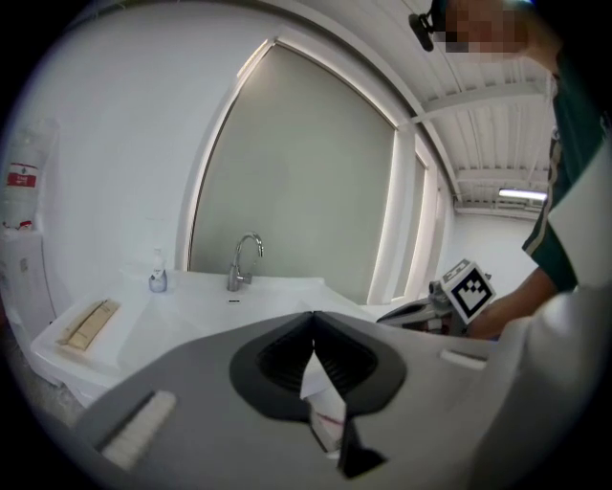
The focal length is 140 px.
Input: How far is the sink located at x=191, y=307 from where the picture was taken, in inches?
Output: 16.1in
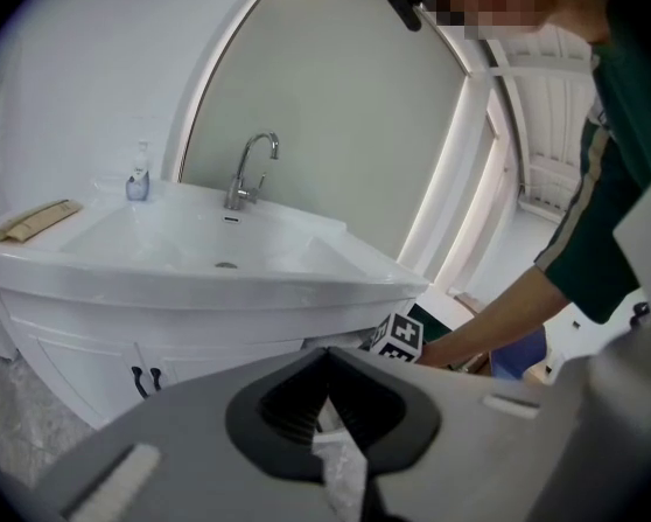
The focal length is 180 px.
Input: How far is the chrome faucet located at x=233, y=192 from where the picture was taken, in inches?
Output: 19.3in
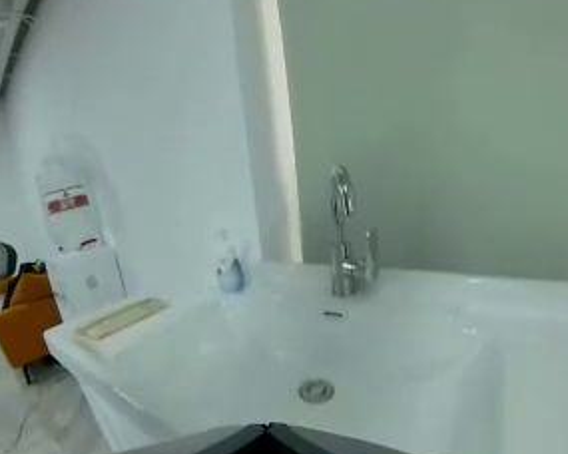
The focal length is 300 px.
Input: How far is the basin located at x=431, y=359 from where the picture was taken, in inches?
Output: 18.3in
